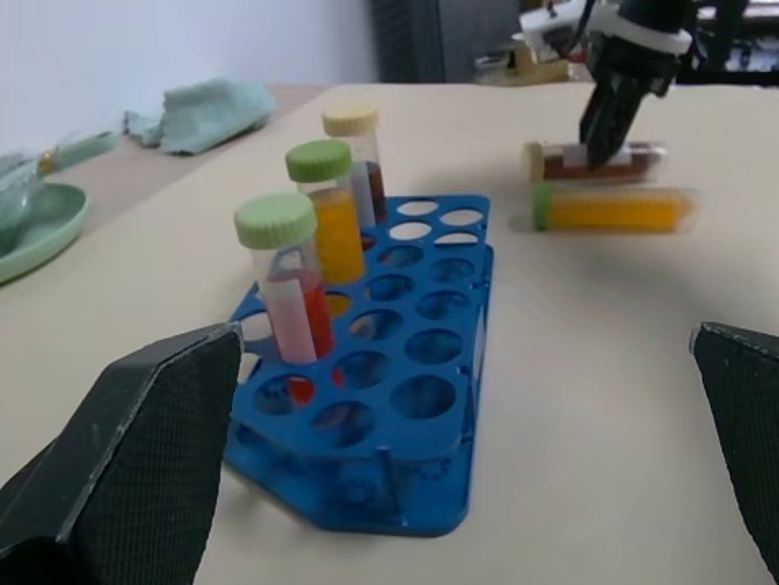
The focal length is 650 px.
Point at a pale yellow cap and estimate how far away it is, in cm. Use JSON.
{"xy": [348, 120], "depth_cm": 38.2}
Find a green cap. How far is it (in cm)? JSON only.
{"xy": [275, 221], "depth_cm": 26.2}
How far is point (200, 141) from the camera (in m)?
0.727
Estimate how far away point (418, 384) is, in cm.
28.1
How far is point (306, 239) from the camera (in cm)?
27.2
